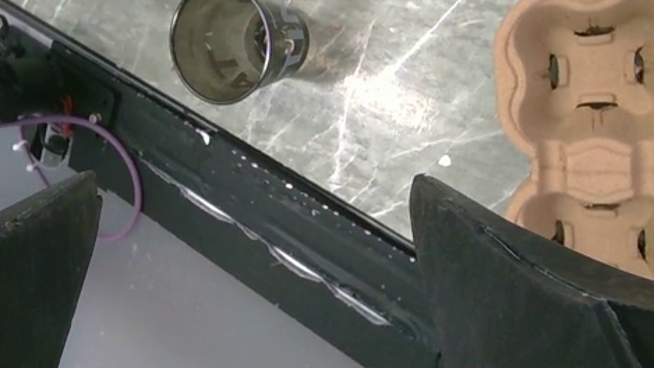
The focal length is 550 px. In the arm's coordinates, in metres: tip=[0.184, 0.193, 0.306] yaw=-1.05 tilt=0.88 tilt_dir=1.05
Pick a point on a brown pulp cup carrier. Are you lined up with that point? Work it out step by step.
Brown pulp cup carrier: at (600, 56)
Spot straight below the gripper: (479, 95)
Gap right in the image ≈ 0.075 m
Gap up in the image ≈ 0.031 m
Image right, in the arm's axes = (cos(yaw), sin(yaw)) = (cos(-1.05), sin(-1.05)) = (0.498, -0.867)
Image up, in the arm's axes = (-sin(yaw), cos(yaw)) = (0.867, 0.498)
Move = gap right × image right + gap up × image up = 0.075 × (0.498, -0.867) + 0.031 × (0.867, 0.498) = (0.064, -0.050) m
Goal = tip + move = (0.184, 0.193) + (0.064, -0.050) = (0.248, 0.143) m
Distance to move = √(0.064² + (-0.050)²) = 0.081 m
Lined up (within 0.02 m)? 0.081 ≥ 0.02, so no
